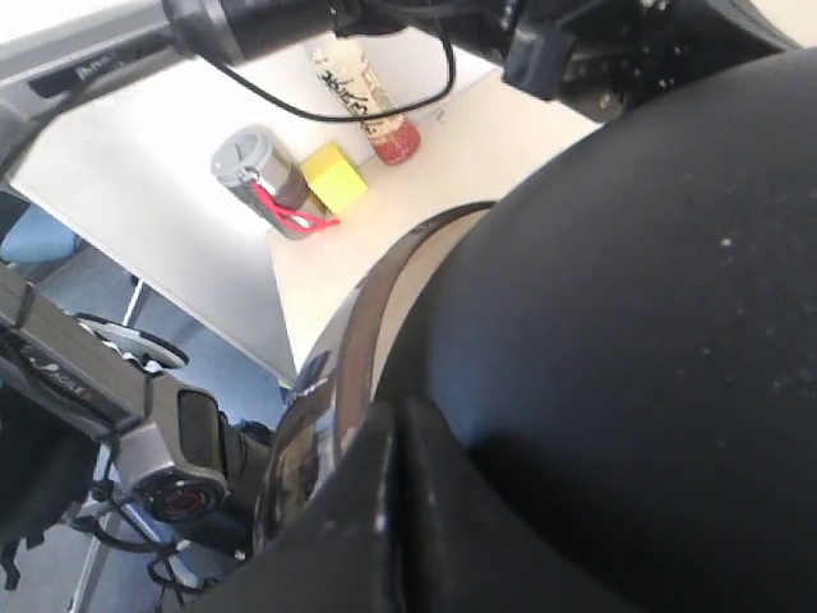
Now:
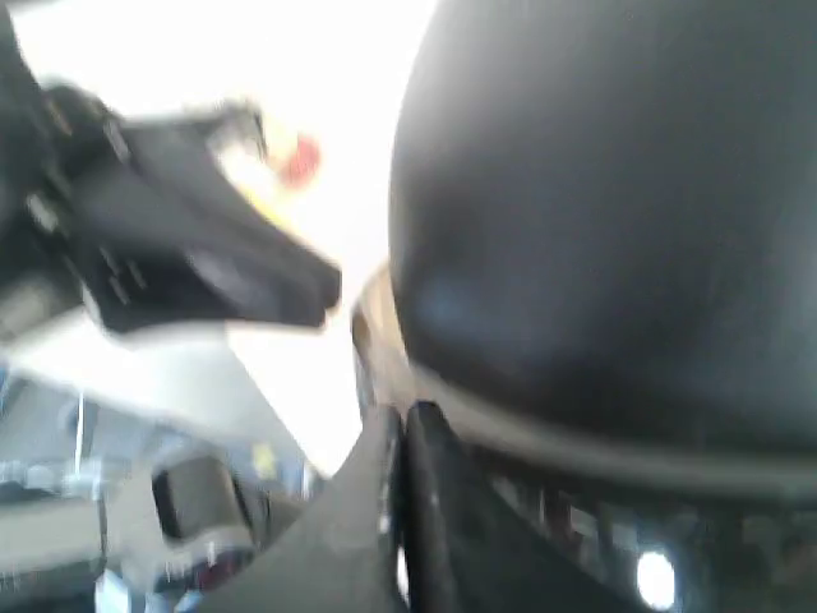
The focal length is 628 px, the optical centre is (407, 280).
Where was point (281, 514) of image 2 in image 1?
[249, 467]
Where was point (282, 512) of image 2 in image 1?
[251, 466]
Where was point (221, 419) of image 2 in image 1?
[244, 339]
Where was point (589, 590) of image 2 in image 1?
on the gripper
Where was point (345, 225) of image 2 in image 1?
[408, 206]
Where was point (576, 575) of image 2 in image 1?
on the gripper
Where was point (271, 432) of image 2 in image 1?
[286, 365]
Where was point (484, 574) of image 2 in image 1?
on the gripper
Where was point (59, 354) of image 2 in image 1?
[114, 237]
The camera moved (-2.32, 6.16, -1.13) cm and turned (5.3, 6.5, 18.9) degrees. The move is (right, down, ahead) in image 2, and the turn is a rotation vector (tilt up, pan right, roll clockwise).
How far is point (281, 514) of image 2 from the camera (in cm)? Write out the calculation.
Match in image 1: (249, 467)
Lens distortion: small
With the camera's turn undone = (249, 467) rotated by (-5.3, -6.5, -18.9) degrees = (250, 595)
Shift in y = 595 - 514 = 81 px
Pixels from centre = 595 - 280 = 315 px
Depth = (focal length * move down - pixels from centre * move ahead) / shift = (628 * 6.16 - 315 * (-1.13)) / 81 = (3868.48 - (-355.95)) / 81 = 4224.43 / 81 = 52.2 cm
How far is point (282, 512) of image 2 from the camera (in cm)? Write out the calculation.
Match in image 1: (251, 466)
Lens distortion: small
With the camera's turn undone = (251, 466) rotated by (-5.3, -6.5, -18.9) degrees = (251, 593)
Shift in y = 593 - 512 = 81 px
Pixels from centre = 593 - 280 = 313 px
Depth = (focal length * move down - pixels from centre * move ahead) / shift = (628 * 6.16 - 313 * (-1.13)) / 81 = (3868.48 - (-353.69)) / 81 = 4222.17 / 81 = 52.1 cm
